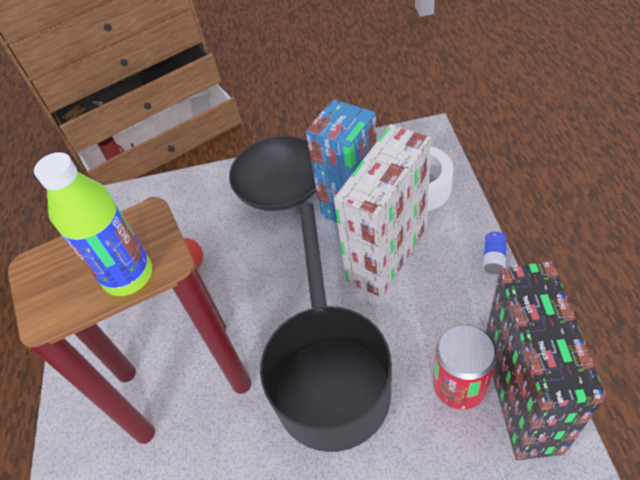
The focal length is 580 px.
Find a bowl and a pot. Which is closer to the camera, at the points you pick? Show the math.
Bowl: at (274, 173), depth ≈ 108.3 cm
Pot: at (327, 366), depth ≈ 83.7 cm
Comparison: 83.7 < 108.3
Closer: pot
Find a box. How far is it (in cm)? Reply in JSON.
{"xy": [338, 149], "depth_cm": 84.3}
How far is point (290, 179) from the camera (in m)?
1.07
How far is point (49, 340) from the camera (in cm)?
57.2
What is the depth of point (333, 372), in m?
0.83
